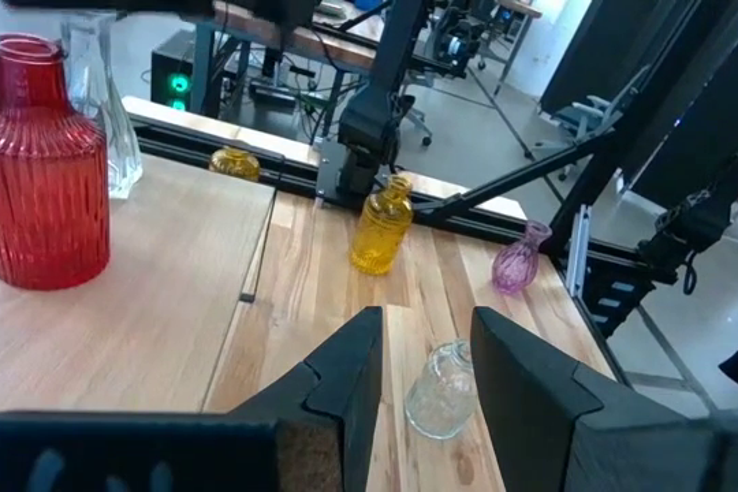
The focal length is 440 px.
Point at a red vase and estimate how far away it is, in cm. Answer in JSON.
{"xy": [34, 163], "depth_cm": 20.5}
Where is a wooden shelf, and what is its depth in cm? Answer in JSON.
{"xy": [157, 328], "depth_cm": 25.2}
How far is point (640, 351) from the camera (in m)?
2.248
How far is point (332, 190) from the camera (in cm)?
69.2
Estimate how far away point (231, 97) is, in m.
2.594
